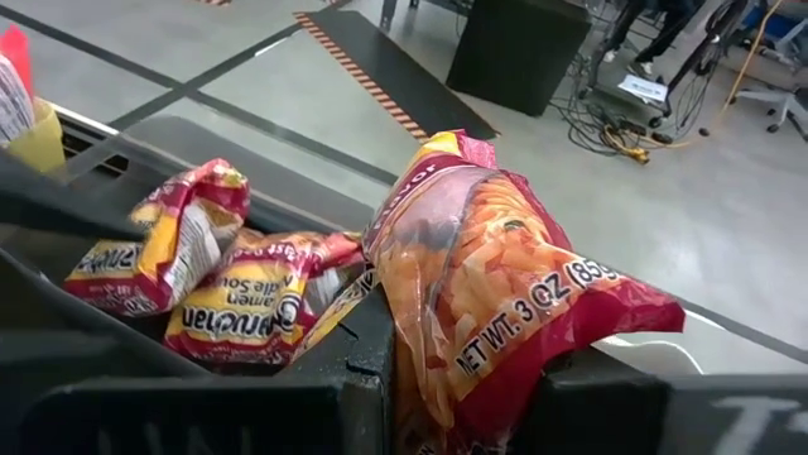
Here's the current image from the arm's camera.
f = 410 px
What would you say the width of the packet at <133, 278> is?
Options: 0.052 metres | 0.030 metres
0.052 metres
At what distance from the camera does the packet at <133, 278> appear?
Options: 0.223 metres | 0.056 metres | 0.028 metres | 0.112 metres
0.223 metres
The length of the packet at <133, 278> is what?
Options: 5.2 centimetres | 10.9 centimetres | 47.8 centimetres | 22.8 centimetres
10.9 centimetres
